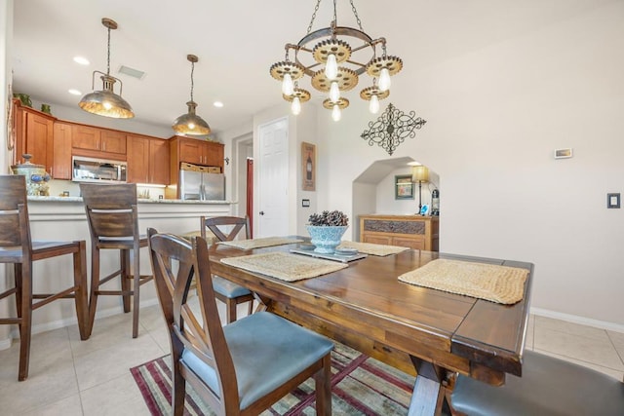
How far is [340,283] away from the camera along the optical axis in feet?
2.89

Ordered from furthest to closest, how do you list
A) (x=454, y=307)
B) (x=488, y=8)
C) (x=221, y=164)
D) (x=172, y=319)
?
1. (x=221, y=164)
2. (x=488, y=8)
3. (x=172, y=319)
4. (x=454, y=307)

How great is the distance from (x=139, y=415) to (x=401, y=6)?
10.1 feet

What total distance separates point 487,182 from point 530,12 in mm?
1431

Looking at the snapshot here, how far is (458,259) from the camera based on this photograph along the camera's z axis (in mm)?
1259

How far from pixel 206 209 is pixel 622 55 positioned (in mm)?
3848

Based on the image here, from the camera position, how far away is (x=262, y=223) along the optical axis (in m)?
4.34

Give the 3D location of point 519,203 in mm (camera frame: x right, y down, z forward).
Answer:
(1940, -46, 2463)

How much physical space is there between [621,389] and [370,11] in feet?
8.39

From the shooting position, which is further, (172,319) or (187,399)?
(187,399)

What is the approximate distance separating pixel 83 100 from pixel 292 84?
6.48 feet

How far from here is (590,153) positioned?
215 centimetres

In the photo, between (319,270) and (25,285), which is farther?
(25,285)

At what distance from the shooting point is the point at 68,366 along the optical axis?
1524 mm

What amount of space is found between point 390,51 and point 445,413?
2.92 meters

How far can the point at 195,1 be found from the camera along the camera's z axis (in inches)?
81.4

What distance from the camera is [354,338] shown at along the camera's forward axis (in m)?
1.06

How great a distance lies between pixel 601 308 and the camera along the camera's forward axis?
2121 millimetres

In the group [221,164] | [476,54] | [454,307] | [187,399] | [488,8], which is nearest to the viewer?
[454,307]

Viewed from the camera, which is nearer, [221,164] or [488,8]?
[488,8]

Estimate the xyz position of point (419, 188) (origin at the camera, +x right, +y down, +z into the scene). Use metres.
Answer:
(1.48, -0.27, 3.61)

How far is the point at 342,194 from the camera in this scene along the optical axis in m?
3.87

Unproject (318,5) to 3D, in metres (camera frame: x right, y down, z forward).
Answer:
(0.05, -1.58, 2.05)
